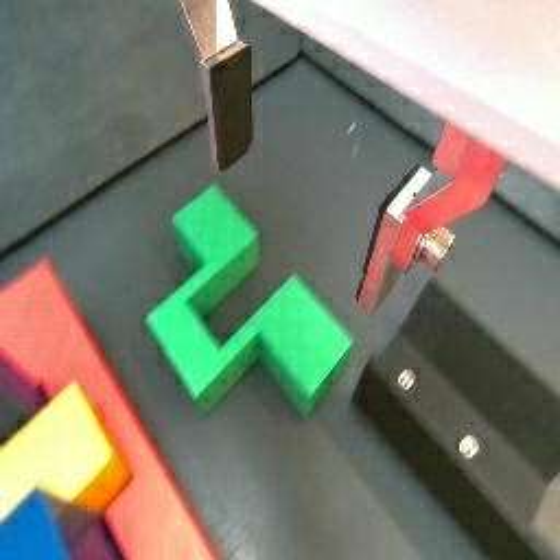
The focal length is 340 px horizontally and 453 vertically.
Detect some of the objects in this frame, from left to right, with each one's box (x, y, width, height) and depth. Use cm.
1. yellow block: [0, 383, 129, 140], 15.4 cm
2. green puzzle block: [147, 186, 205, 230], 24.0 cm
3. black metal bracket: [354, 287, 206, 273], 24.3 cm

